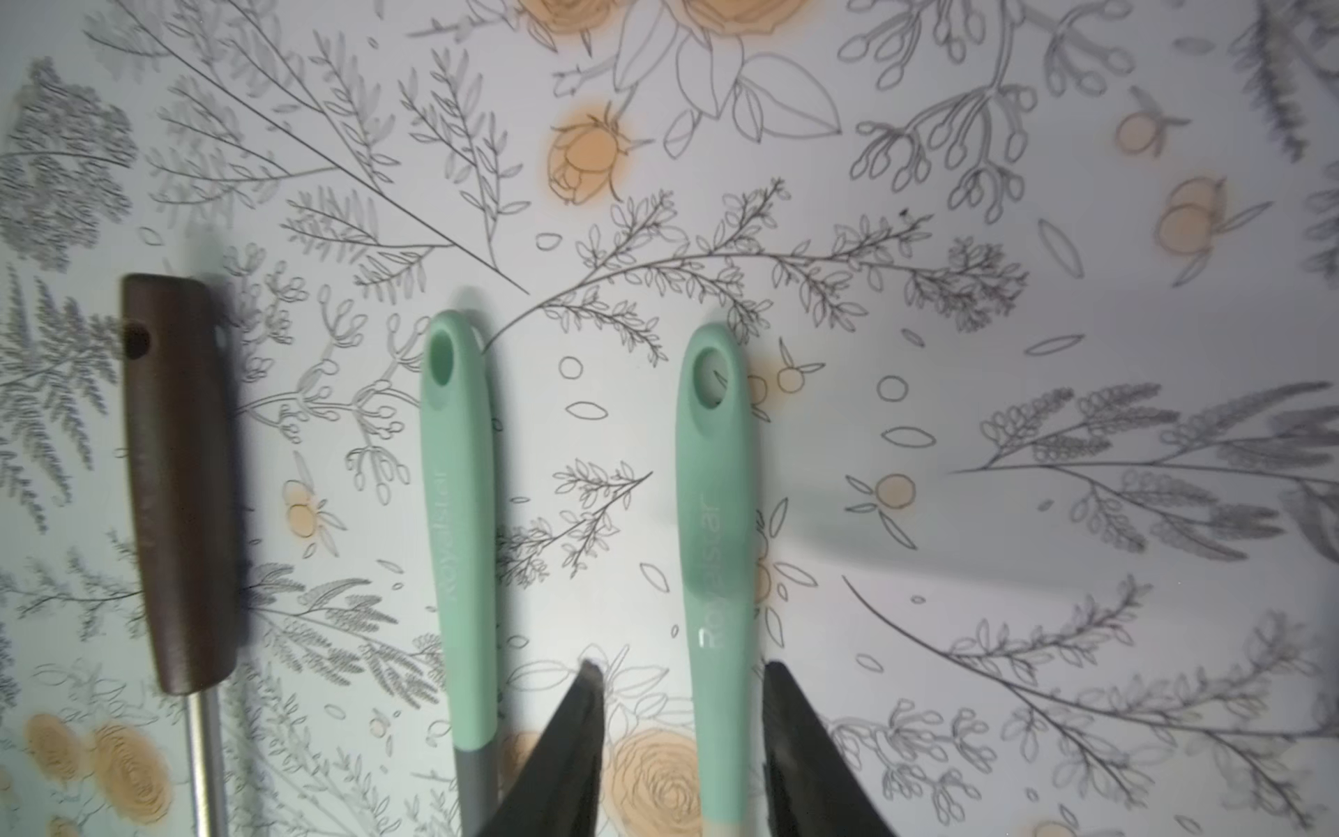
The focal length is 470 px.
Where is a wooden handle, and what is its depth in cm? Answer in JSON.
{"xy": [178, 413], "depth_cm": 13.6}
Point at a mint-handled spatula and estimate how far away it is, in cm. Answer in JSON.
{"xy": [457, 416], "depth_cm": 12.2}
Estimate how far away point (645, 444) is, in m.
0.122
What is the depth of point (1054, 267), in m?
0.099
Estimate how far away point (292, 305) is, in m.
0.139
